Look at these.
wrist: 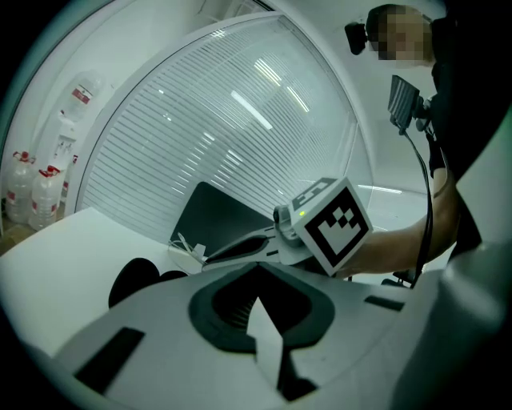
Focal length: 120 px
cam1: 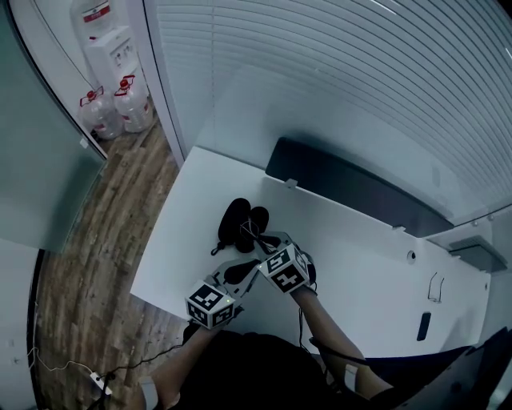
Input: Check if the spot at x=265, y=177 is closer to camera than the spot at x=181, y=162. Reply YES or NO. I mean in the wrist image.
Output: NO
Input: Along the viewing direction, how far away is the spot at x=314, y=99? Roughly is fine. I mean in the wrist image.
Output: ~55 centimetres
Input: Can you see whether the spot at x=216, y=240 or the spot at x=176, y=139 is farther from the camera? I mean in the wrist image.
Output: The spot at x=216, y=240
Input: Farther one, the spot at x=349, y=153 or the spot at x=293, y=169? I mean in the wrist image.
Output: The spot at x=349, y=153
